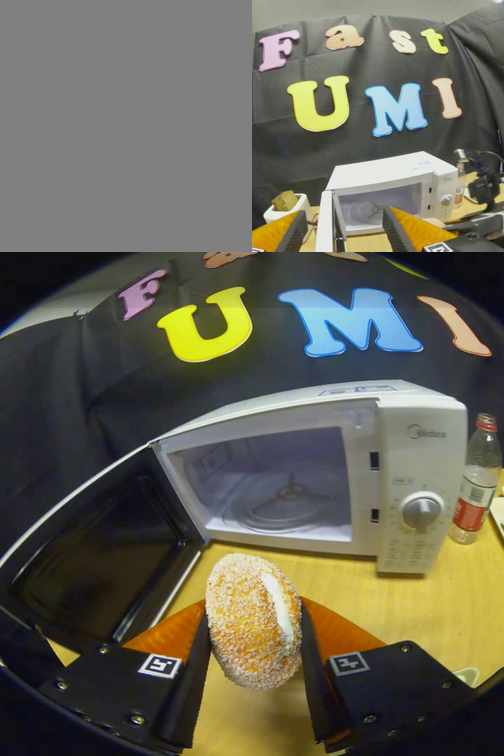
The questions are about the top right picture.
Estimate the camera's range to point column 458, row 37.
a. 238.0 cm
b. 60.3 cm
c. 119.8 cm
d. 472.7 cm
c
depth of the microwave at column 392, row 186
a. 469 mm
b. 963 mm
a
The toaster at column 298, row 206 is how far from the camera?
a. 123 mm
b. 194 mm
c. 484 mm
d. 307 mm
c
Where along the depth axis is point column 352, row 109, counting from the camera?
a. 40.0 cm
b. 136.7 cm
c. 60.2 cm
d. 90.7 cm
d
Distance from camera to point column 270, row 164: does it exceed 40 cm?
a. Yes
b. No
a
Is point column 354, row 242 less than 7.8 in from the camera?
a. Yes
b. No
b
